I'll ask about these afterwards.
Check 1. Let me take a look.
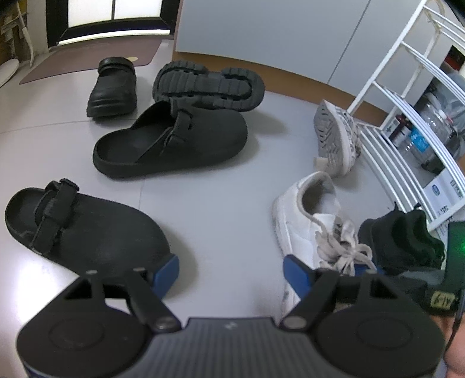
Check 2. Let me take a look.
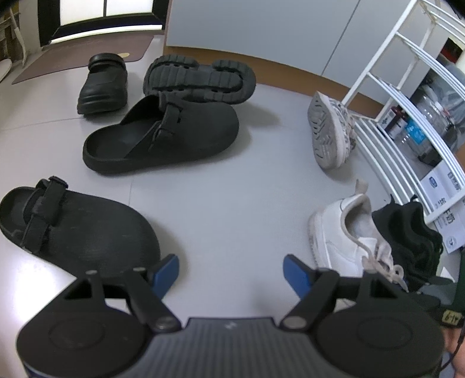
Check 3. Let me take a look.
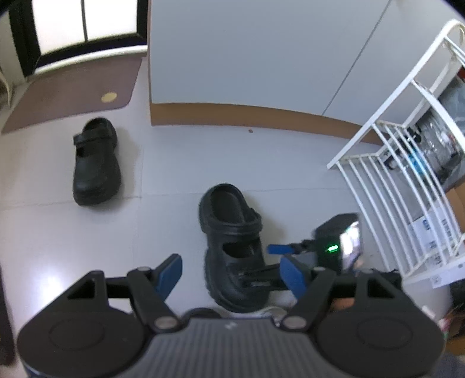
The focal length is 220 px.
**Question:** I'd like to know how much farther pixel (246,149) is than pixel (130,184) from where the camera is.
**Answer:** roughly 108mm

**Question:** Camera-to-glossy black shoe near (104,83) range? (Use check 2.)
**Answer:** roughly 377mm

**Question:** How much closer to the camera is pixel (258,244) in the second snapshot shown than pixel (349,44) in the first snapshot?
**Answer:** 177mm

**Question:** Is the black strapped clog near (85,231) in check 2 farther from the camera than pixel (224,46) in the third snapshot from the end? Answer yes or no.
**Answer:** no

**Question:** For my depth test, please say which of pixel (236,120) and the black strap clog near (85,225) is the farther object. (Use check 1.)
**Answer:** pixel (236,120)

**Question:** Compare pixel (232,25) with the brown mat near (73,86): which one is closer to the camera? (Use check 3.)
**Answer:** pixel (232,25)

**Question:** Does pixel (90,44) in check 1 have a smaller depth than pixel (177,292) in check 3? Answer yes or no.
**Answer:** no

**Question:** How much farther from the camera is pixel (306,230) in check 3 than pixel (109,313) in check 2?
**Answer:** 414mm

